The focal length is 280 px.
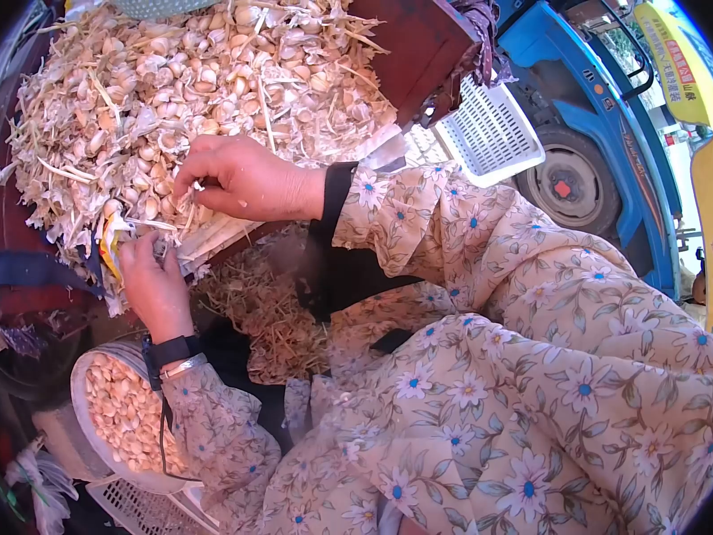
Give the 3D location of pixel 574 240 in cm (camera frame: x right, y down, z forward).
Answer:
(14.5, -1.9, 13.9)

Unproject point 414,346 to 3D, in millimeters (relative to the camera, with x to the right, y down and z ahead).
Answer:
(47, 64, 213)

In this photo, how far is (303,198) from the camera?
8.53 inches

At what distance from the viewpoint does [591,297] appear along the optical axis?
10.8 cm

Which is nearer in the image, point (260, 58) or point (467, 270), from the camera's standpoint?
point (467, 270)

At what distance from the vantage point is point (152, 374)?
0.229 meters

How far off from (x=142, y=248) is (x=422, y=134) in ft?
2.077

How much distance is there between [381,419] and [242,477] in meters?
0.165

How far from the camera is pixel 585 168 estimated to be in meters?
0.658

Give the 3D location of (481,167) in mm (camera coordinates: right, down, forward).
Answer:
(467, -375, 899)

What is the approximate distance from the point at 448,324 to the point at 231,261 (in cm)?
63.3

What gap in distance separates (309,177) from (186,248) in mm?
201

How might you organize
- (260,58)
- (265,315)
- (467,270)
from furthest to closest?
(265,315) → (260,58) → (467,270)

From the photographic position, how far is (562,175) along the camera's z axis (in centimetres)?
73.6

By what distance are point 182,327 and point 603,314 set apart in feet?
1.094

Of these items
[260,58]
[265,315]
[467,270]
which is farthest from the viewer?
[265,315]

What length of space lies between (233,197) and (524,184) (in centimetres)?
109.6

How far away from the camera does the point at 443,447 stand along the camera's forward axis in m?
0.107

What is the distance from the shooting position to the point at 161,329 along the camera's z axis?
0.730 ft

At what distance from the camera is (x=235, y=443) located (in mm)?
214

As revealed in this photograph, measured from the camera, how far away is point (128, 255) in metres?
0.217
